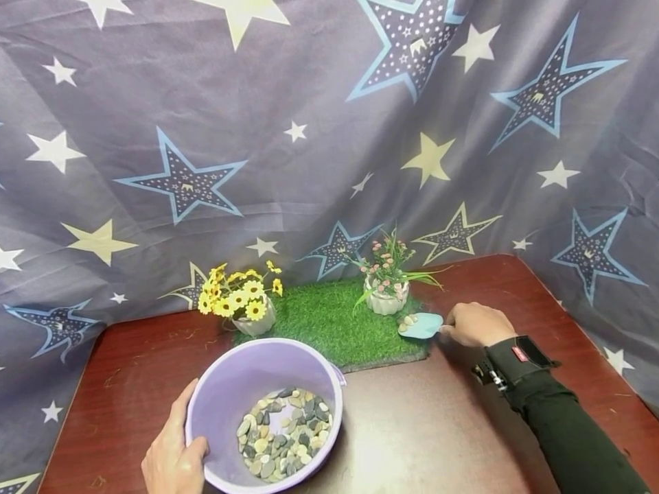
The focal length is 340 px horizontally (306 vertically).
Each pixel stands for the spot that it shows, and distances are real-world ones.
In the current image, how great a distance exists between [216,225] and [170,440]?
1.188ft

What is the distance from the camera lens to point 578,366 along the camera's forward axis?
1.960ft

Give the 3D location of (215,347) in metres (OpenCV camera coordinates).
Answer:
(-0.242, 0.236, 0.703)

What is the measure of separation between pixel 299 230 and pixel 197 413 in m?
0.343

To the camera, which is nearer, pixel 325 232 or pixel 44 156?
pixel 44 156

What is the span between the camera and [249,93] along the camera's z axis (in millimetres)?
434

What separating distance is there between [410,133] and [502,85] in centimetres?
13.6

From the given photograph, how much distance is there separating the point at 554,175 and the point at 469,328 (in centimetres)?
35.8

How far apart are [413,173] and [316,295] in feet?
1.161

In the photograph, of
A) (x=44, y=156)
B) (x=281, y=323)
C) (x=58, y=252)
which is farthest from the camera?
(x=281, y=323)

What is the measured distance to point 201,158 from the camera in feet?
1.599

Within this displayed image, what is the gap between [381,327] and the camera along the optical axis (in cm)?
69.3

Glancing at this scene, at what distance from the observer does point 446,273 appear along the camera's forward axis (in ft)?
2.591

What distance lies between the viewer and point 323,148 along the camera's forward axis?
49.3 centimetres

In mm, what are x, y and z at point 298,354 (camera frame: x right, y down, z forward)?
(-47, 182, 509)

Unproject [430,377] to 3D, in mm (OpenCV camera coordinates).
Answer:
(184, 265, 619)

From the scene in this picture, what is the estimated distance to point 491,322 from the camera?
50.3 centimetres

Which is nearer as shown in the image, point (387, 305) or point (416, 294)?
point (387, 305)

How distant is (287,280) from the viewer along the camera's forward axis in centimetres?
75.1

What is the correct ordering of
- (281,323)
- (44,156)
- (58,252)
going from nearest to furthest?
(44,156) → (58,252) → (281,323)

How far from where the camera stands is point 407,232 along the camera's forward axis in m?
0.693

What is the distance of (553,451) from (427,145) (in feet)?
1.610

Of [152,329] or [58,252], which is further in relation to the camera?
[152,329]
